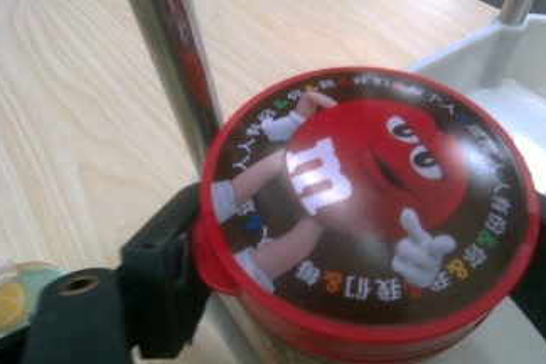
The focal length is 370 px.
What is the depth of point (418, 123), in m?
0.084
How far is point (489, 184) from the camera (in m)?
0.074
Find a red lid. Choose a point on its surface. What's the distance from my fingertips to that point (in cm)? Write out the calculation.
Where the fingertips would meet: at (348, 196), depth: about 11.2 cm
Red lid: at (366, 230), depth: about 6.8 cm
Ahead = object depth - fingertip depth = 6.8 - 11.2 = -4.4 cm
Right of the fingertips: about 0.0 cm
Down from the fingertips: about 0.4 cm
Distance = sqrt(ahead^2 + right^2 + down^2) = sqrt((-4.4)^2 + 0.0^2 + 0.4^2) = 4.4 cm
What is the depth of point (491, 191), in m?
0.073
